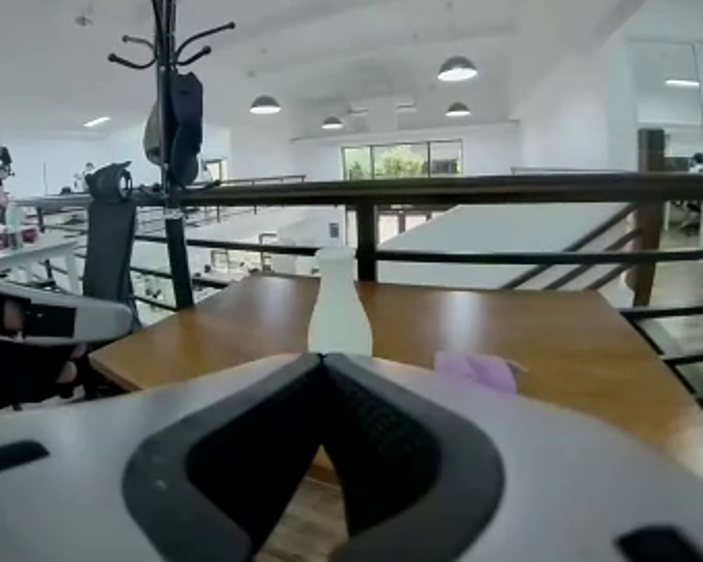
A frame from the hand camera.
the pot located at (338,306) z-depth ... 17.9 inches
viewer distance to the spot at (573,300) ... 27.8 inches
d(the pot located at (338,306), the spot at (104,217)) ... 49.8 inches
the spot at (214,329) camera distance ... 26.3 inches
